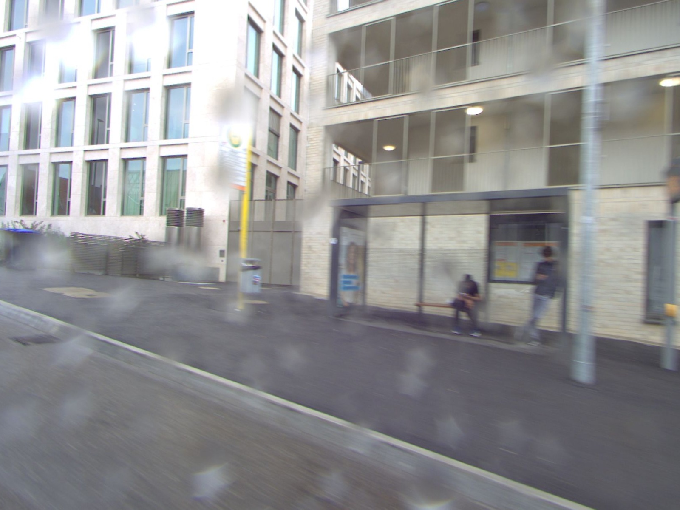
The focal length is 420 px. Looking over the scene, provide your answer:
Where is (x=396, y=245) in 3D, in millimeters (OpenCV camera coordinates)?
(1618, -270, 12023)

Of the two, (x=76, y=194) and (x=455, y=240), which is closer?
(x=455, y=240)

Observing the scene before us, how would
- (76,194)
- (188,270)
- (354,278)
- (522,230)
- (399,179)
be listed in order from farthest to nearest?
(76,194)
(188,270)
(399,179)
(354,278)
(522,230)

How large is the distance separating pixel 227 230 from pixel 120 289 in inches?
461

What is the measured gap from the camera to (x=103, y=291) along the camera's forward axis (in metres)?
9.42

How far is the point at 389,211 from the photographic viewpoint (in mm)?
9262

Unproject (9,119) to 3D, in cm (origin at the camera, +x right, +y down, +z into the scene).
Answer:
(-2129, -843, 2756)

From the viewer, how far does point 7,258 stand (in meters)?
11.8

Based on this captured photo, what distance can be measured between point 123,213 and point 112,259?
1094 centimetres

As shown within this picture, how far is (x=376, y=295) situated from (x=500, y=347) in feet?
17.4

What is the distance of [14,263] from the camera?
1139cm

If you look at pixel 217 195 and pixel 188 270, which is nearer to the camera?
pixel 188 270

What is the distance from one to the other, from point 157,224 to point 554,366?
70.4ft

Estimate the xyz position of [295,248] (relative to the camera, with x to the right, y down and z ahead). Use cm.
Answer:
(-210, -28, 2003)

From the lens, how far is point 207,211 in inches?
862

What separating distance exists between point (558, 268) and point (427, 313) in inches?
167

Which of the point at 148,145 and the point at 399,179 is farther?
the point at 148,145

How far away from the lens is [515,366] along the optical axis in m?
6.03

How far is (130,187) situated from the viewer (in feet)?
79.8

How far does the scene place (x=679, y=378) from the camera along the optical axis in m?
6.26

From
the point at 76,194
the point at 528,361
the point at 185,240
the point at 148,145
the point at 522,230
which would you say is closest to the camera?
the point at 528,361

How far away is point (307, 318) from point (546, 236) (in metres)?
5.10

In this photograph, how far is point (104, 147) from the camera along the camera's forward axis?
80.2ft
